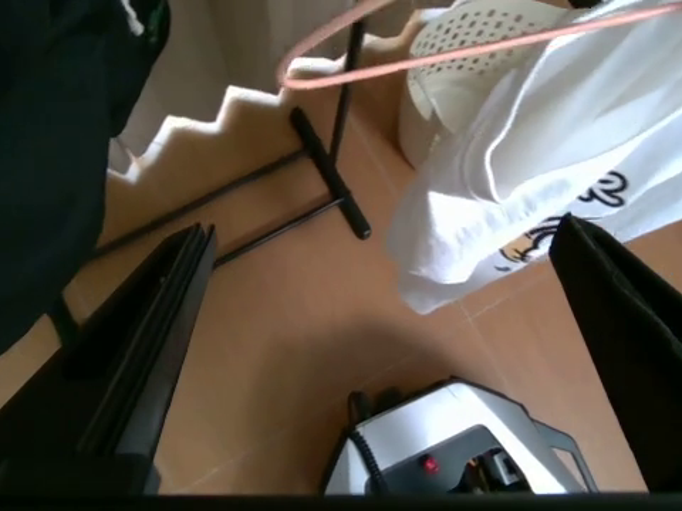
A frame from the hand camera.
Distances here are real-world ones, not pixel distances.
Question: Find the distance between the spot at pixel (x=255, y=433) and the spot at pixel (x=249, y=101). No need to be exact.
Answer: About 34 inches.

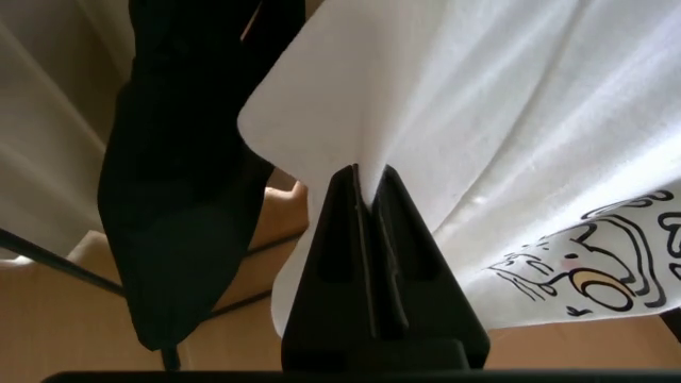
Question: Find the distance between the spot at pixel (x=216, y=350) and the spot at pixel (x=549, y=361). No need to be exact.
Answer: About 45 inches.

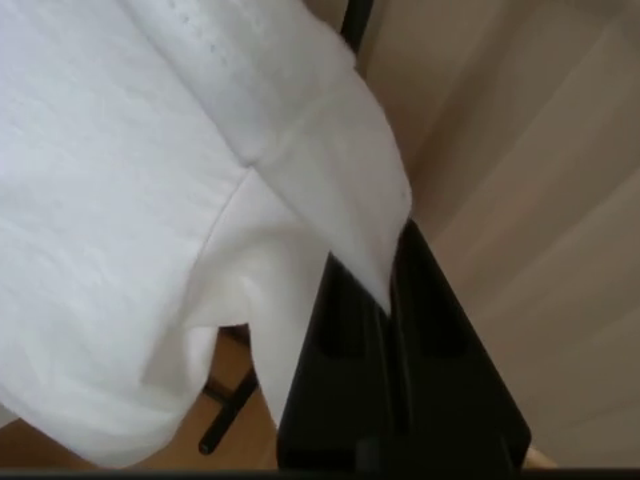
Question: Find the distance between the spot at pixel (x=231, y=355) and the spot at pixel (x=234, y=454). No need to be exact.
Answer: About 10 inches.

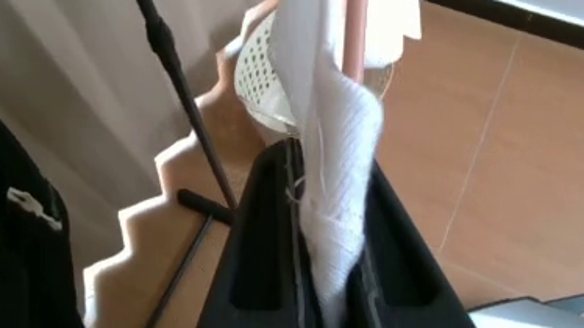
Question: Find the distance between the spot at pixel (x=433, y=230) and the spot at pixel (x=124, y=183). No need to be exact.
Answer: About 33 inches.

